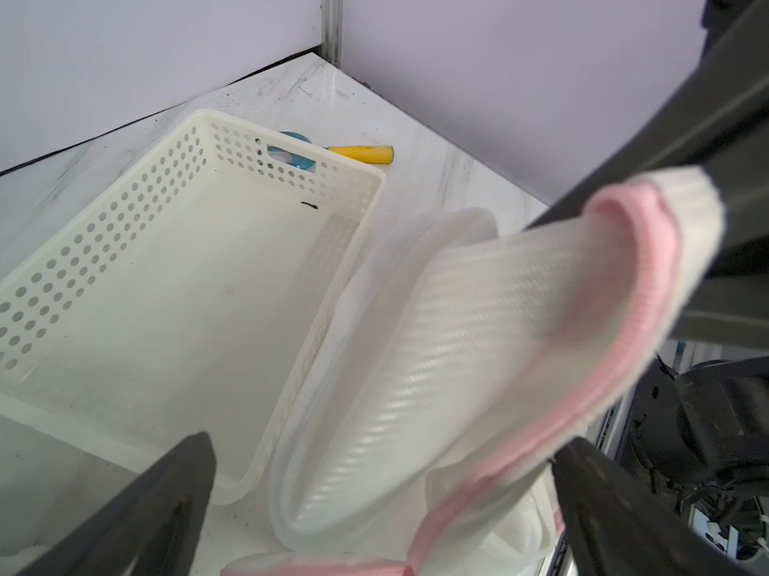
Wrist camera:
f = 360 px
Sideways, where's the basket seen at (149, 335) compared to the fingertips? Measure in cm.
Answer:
24.2 cm left
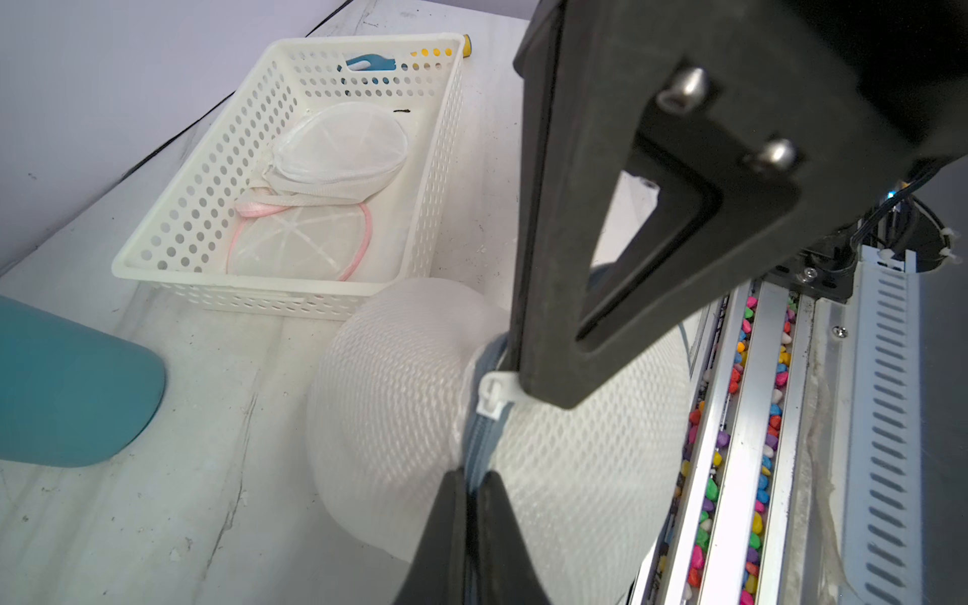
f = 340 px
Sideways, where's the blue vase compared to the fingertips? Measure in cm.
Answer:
29.2 cm left
